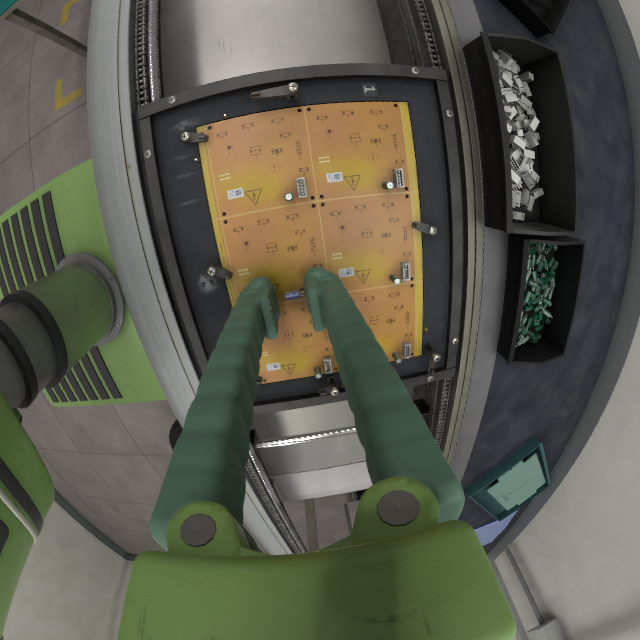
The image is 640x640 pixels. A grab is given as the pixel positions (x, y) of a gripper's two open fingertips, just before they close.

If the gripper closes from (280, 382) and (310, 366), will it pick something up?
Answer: No

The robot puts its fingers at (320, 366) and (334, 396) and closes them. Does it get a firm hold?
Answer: Yes

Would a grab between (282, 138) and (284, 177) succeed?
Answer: No

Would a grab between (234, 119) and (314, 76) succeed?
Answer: Yes

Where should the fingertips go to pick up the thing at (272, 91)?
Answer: [[275, 80], [277, 115]]

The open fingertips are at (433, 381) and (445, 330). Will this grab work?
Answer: No

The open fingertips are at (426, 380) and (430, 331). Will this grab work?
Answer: Yes

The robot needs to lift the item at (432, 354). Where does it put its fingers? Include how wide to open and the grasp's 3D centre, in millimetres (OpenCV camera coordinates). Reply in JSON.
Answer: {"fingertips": [[412, 355], [444, 354]], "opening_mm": 37, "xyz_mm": [107, 34, 272]}

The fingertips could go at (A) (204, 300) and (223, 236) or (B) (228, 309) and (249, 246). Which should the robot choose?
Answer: A

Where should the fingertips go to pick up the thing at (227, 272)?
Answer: [[199, 273], [241, 267]]

